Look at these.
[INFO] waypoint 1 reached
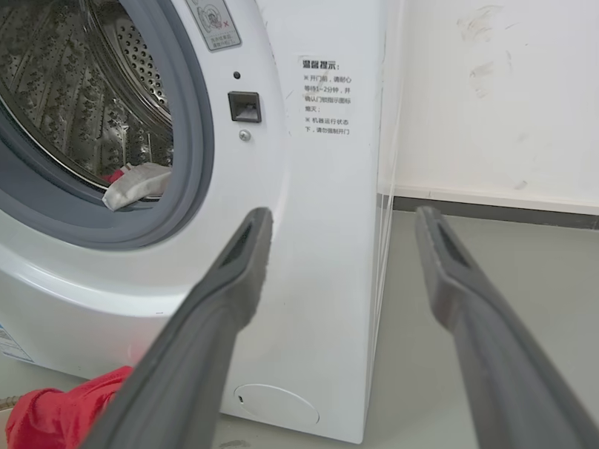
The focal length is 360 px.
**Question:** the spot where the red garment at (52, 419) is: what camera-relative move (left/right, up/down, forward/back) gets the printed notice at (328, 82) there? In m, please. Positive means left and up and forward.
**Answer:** 0.325, -0.328, 0.181

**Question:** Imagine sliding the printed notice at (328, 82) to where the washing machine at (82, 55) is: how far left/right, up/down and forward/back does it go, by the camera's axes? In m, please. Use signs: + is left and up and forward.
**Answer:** 0.463, 0.189, 0.429

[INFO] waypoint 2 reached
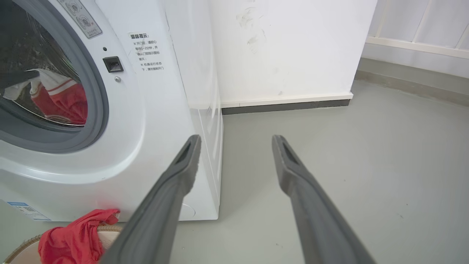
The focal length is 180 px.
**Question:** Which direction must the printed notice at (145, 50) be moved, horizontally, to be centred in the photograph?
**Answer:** right

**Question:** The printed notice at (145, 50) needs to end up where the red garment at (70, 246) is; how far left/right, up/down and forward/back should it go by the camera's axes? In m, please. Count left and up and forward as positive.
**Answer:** 0.262, -0.373, 0.161

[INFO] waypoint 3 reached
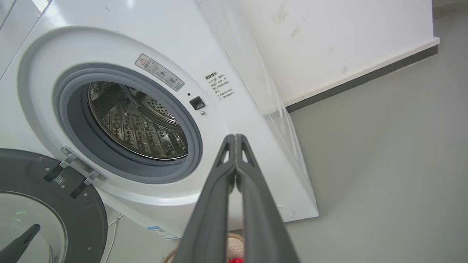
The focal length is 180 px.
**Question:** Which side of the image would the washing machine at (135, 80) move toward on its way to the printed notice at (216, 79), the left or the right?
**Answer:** right

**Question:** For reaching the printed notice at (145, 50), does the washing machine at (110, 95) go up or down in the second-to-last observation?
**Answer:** up

